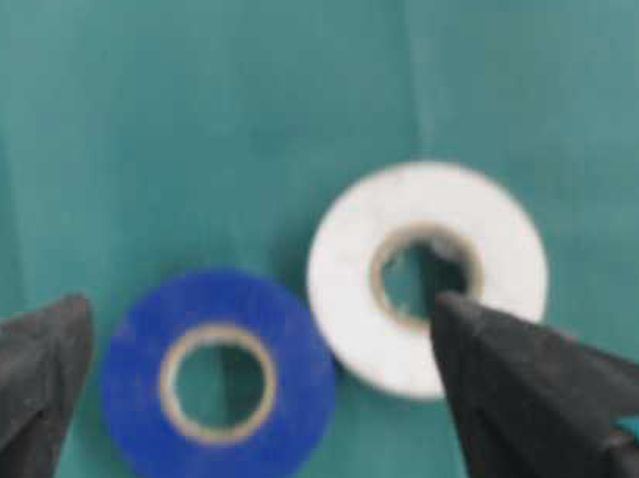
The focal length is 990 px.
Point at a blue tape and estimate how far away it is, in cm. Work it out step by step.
Location: (209, 474)
Edges: (115, 440), (318, 334)
Size in the image = sqrt((318 - 115)**2 + (440 - 334)**2) = 229 px
True size ~ 7.3 cm
Distance = focal length * true size / size in the image = 990 * 7.3 / 229 = 31.6 cm
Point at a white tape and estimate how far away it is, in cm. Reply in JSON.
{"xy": [441, 204], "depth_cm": 32.3}
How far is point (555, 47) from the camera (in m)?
0.350
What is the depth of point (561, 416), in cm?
11.1
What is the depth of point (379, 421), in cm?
33.0
